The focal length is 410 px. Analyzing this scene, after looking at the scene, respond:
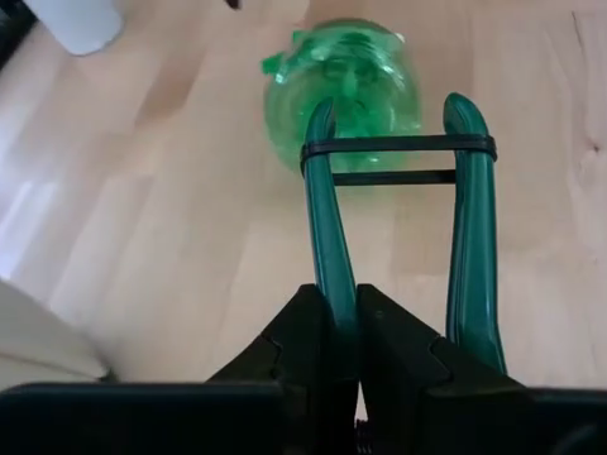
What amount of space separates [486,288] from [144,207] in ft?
0.88

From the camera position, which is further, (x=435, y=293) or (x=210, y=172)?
(x=210, y=172)

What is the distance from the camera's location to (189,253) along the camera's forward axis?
27.7 cm

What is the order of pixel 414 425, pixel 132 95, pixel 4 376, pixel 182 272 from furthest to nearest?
1. pixel 132 95
2. pixel 182 272
3. pixel 4 376
4. pixel 414 425

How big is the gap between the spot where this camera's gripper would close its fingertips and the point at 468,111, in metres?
0.08

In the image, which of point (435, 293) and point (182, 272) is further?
point (182, 272)

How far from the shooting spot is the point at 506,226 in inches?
9.07

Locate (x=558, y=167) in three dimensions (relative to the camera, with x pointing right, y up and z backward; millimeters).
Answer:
(149, 35, -241)

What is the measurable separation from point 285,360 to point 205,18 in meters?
0.45

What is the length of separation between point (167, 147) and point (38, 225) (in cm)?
12.3

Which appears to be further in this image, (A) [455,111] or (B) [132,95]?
(B) [132,95]

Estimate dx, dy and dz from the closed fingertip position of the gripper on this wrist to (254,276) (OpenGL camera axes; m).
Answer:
(-0.039, -0.010, -0.145)

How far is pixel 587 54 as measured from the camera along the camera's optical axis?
0.28 metres

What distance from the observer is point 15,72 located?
1.560 feet

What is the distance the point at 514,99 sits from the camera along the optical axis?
0.27m

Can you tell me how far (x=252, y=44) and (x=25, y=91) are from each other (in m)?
0.27

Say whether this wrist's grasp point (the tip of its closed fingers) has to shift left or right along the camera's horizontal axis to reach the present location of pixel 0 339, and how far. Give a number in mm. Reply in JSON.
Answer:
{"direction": "left", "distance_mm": 140}

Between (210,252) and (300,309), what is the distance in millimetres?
195

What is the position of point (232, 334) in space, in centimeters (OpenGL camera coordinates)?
(-4.2, -6.3, -23.9)

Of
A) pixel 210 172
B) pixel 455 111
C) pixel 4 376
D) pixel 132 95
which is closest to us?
pixel 455 111

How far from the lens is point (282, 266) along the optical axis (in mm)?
253

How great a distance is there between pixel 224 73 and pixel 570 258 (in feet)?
1.00

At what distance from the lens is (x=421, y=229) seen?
0.24 metres

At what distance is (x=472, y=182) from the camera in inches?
4.50

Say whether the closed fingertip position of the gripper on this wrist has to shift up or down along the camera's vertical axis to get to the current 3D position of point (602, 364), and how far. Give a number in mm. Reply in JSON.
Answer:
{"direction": "down", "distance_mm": 42}

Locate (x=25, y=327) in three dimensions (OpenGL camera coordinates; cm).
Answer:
(-13.2, -4.8, -19.0)

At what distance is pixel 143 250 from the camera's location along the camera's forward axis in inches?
11.31
